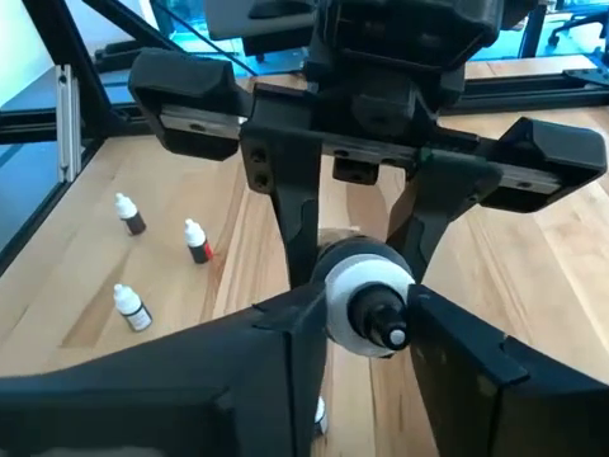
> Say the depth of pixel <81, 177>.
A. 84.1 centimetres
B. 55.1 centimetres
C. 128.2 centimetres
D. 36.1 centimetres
B.
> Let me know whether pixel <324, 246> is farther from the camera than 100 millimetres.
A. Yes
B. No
A.
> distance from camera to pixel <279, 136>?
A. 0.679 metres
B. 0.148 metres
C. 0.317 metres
B.
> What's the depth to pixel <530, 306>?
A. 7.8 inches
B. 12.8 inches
B.
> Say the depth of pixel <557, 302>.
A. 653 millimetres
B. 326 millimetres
B.
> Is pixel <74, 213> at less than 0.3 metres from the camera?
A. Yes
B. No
B.
